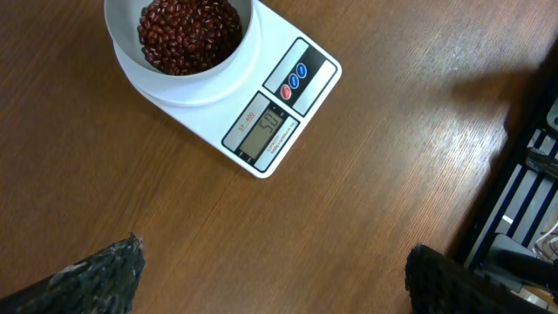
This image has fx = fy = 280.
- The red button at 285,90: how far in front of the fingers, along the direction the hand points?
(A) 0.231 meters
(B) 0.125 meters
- A
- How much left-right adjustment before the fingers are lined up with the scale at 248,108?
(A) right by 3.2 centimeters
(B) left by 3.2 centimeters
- B
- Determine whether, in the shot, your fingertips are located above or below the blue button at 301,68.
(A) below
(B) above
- A
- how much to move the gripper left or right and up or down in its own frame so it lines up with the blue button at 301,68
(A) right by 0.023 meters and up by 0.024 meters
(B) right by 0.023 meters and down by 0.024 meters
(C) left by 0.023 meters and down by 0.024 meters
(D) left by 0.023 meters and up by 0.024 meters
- A
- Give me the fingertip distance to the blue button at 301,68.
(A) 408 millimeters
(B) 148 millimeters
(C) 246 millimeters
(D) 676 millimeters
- C
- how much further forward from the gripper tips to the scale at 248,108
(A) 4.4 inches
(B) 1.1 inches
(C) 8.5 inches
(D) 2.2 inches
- C
